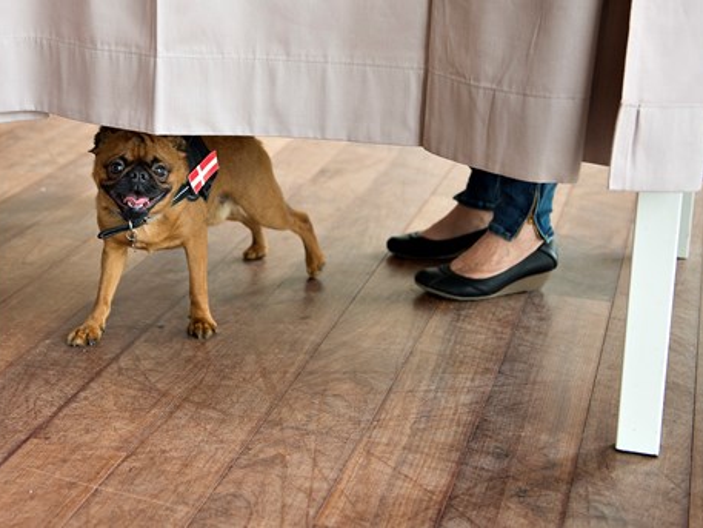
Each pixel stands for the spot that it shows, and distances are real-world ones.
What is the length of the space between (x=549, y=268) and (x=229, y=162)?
589 mm

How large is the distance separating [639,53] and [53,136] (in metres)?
1.92

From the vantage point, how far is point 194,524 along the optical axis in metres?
1.57

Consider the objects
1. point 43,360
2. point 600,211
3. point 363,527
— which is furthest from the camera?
point 600,211

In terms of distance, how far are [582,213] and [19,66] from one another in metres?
1.34

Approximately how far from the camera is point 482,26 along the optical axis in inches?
64.9

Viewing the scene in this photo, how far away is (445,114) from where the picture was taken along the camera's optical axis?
172 centimetres

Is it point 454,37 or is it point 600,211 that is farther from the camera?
point 600,211

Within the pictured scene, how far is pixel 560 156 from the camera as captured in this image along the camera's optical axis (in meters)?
1.64

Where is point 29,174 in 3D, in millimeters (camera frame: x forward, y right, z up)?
(2896, -679, 189)

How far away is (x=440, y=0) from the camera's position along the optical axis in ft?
5.56

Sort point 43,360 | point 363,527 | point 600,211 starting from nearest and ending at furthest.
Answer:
point 363,527
point 43,360
point 600,211

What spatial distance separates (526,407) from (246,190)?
1.90ft

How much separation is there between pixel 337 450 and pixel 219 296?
588 mm

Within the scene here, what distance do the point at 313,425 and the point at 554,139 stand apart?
19.9 inches

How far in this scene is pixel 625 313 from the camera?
228cm

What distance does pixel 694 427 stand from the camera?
6.19 feet

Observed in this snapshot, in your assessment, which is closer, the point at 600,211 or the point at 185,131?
the point at 185,131

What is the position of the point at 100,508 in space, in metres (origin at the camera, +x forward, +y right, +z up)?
(1.60, -0.29, -0.28)

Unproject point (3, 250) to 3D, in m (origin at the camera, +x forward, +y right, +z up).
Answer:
(2.44, -0.62, 0.02)

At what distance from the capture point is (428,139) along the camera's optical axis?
5.78 ft

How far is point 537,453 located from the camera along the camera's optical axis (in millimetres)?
1796

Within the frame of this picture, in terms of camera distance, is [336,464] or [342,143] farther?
[342,143]
